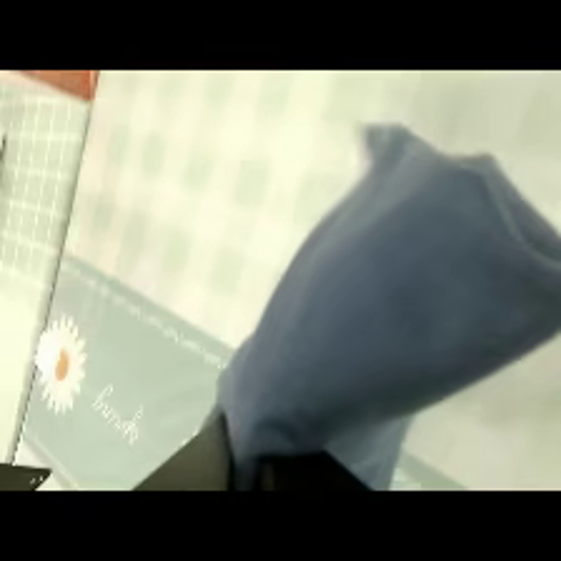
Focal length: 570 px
[request] How far off is the spot at pixel (502, 462) from whoever took this picture, in centimeters? No need to be exact. Return JSON.
[reply] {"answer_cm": 35}
[request] I want to know how far the spot at pixel (136, 374) is from the camera. (Unit: centimeters) No need to be exact. Return JSON.
[reply] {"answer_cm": 62}
[request] Give the depth of the spot at pixel (236, 161) relative to the camera. (Unit: centimeters) No need to be exact. Return JSON.
[reply] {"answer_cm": 52}
[request] How far away from the viewer does the spot at pixel (171, 236) sit, in centimeters? No need to be exact. Return JSON.
[reply] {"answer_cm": 58}
[request] Compute the depth of the spot at pixel (121, 474) in camera coordinates. (Unit: centimeters) No need to be exact. Return JSON.
[reply] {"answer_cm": 63}
[request] I'd like to know the distance between the spot at pixel (236, 161) and the spot at pixel (121, 474). (Unit: centimeters) No need to be exact. Return JSON.
[reply] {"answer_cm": 36}
